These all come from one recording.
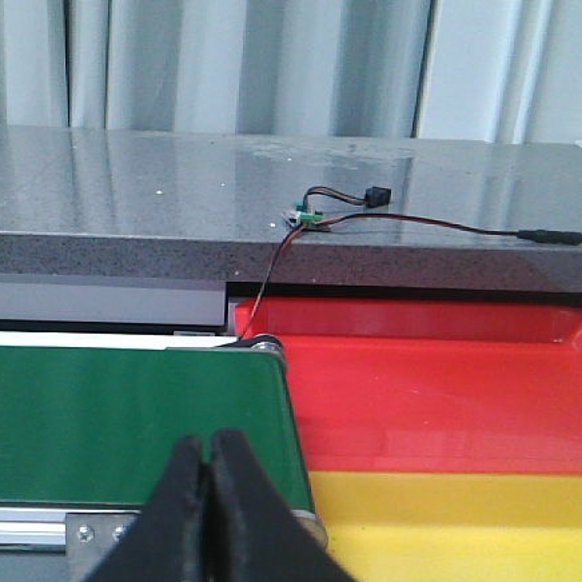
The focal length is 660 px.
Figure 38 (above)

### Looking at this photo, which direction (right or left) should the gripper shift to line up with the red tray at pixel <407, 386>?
right

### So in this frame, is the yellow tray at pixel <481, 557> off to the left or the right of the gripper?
right

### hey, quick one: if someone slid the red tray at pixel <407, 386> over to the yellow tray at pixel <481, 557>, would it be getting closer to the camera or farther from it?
closer

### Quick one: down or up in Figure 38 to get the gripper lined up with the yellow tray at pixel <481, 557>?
down

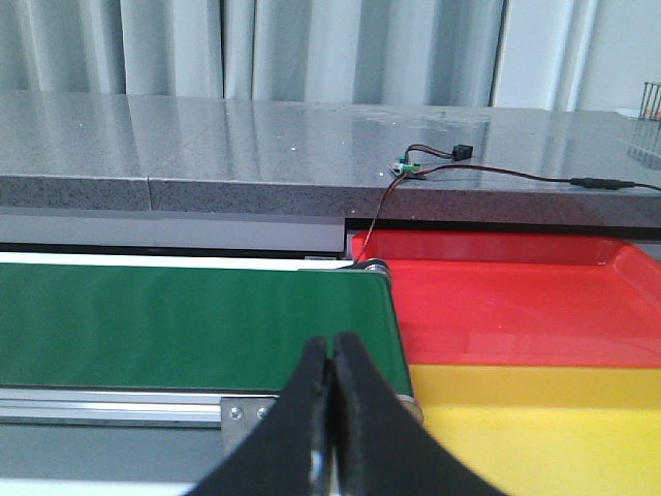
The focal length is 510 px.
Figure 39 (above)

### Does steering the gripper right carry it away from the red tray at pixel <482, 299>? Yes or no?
no

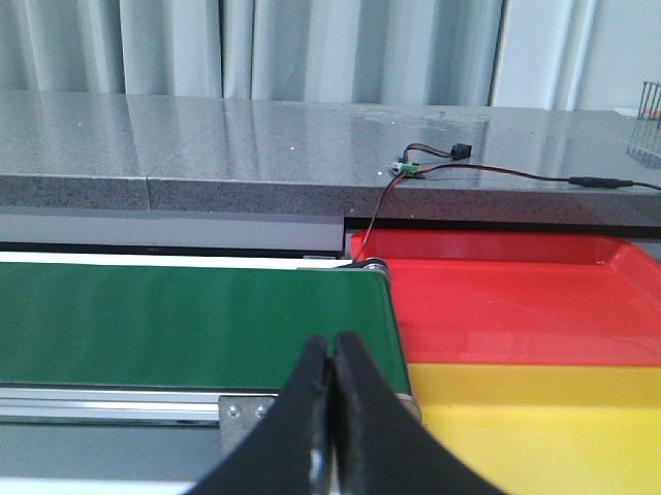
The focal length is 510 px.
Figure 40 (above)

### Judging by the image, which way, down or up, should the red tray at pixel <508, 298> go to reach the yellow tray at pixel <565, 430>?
down

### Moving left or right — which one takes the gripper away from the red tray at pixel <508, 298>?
left

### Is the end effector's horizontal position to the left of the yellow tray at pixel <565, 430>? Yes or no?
yes

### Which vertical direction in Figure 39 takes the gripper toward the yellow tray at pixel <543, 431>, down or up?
down

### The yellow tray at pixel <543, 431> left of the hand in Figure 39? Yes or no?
no

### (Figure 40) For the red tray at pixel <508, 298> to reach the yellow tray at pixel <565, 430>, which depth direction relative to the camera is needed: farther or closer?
closer

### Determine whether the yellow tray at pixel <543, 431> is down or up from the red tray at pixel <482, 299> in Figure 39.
down

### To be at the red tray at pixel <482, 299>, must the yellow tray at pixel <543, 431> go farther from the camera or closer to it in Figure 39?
farther

